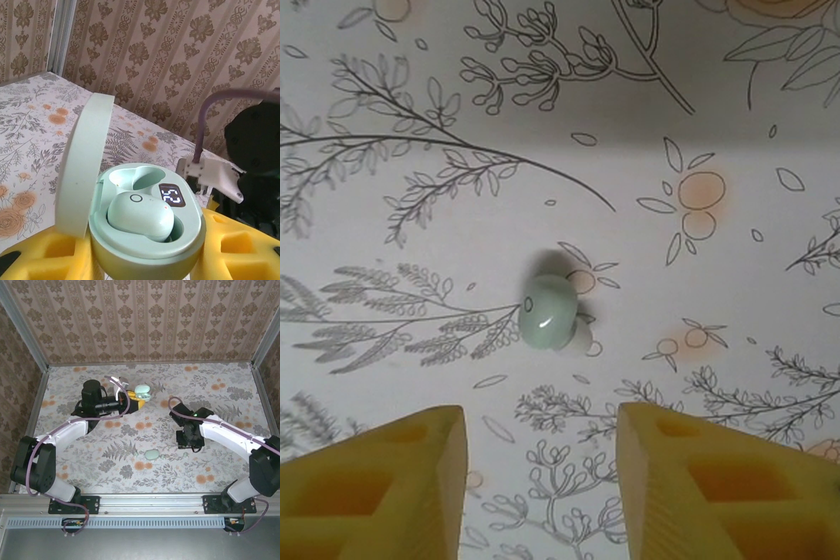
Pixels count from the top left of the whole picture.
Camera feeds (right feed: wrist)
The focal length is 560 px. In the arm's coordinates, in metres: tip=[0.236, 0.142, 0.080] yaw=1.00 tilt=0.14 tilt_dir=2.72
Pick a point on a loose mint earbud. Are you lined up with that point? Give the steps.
Loose mint earbud: at (546, 312)
Where the gripper would land: (543, 284)
Error right in the picture ~ 0.001 m
Error up in the picture ~ -0.007 m
Picture right, in the arm's axes = (cos(yaw), sin(yaw)) = (cos(1.00), sin(1.00)) = (0.540, 0.841)
Picture up, in the arm's axes = (-sin(yaw), cos(yaw)) = (-0.841, 0.540)
Move = error right * picture right + error up * picture up = 0.001 * (0.540, 0.841) + (-0.007) * (-0.841, 0.540) = (0.006, -0.003) m
Target = tip + move = (0.236, 0.142) + (0.006, -0.003) = (0.242, 0.139) m
Length of the move = sqrt(0.006**2 + (-0.003)**2) = 0.007 m
Lined up (within 0.02 m)? 0.007 < 0.02, so yes
